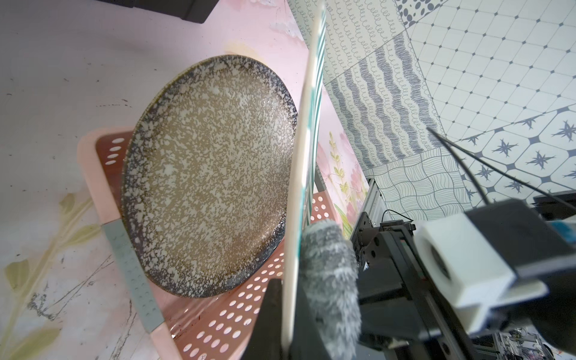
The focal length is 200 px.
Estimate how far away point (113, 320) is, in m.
0.189
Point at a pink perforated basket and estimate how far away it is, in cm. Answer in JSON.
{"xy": [205, 329], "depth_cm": 22.0}
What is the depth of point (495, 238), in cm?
8.9
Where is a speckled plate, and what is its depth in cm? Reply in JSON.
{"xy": [208, 155], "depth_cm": 22.0}
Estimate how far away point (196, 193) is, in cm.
21.5
